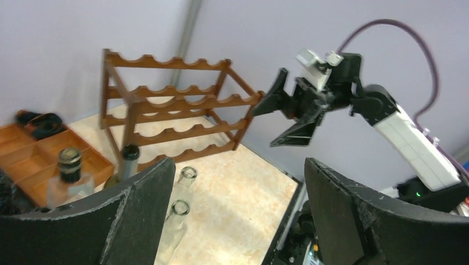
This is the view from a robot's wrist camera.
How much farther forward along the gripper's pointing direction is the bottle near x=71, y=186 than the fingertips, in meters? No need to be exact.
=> 0.10 m
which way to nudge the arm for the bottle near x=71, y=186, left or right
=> left
